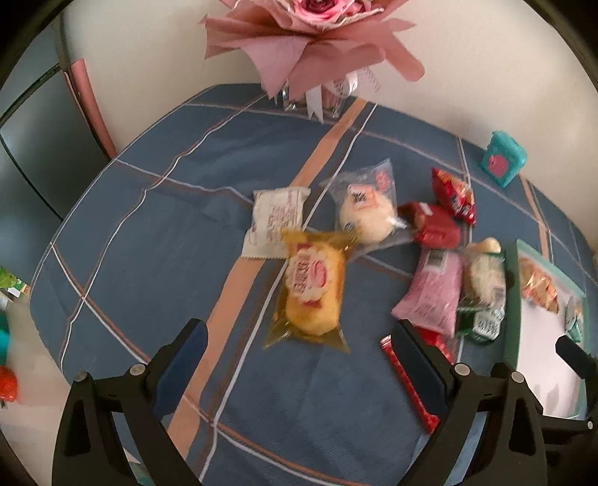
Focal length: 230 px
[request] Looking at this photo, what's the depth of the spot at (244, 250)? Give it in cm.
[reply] 22.4 cm.
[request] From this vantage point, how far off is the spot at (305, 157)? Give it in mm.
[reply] 294 mm.
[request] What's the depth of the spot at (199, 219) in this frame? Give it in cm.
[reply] 24.3 cm.
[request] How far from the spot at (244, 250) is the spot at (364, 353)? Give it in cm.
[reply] 14.9 cm.
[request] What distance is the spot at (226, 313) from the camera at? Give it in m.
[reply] 0.195 m.
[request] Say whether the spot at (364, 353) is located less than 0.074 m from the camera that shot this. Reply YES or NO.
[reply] NO.
